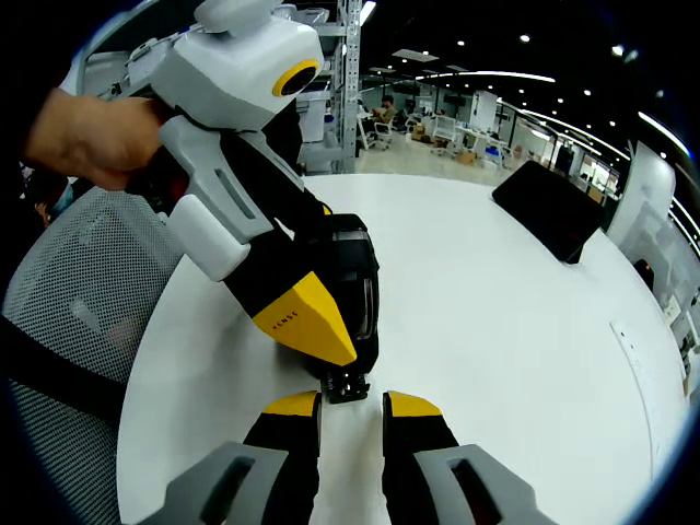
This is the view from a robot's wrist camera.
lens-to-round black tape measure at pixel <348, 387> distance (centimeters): 12.7
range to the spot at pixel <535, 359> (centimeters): 15.1
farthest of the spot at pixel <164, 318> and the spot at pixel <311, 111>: spot at pixel <311, 111>
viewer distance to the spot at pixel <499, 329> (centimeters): 17.7
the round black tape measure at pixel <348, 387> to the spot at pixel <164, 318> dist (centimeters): 18.7
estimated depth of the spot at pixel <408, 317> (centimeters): 18.6
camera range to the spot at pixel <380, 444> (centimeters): 11.3
